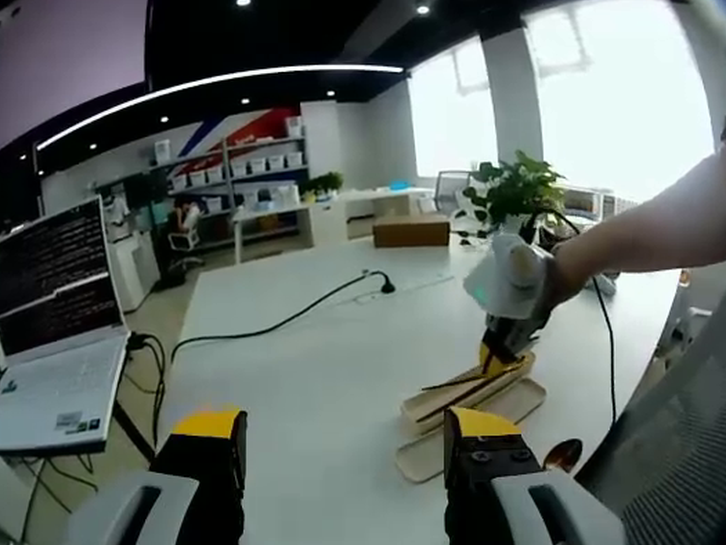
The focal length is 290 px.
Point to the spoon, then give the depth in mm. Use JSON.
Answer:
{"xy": [560, 454], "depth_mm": 236}

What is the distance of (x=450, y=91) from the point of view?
360.6 centimetres

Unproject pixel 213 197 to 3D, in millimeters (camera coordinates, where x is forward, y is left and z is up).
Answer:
(5200, 2987, 1528)

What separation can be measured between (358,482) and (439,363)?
251 millimetres

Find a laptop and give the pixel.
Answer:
(57,345)

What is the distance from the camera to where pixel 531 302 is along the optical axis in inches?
9.21

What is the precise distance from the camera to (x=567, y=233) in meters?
0.944

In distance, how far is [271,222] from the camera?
5.237m

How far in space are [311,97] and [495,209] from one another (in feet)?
19.578

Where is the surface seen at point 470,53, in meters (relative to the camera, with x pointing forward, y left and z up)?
(2.962, -1.484, 2.998)

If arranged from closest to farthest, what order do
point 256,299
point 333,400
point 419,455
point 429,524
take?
point 429,524
point 419,455
point 333,400
point 256,299

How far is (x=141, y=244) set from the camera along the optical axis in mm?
3436

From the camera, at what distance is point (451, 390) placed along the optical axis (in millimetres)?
381

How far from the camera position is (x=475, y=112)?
10.831 ft

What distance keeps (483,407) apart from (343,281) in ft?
1.889

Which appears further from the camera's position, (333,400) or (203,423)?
(333,400)

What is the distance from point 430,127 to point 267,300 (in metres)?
4.459

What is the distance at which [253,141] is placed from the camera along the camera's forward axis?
17.184 feet

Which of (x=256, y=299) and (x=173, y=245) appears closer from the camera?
(x=256, y=299)

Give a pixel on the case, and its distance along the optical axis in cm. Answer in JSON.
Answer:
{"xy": [470, 400], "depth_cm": 35.8}
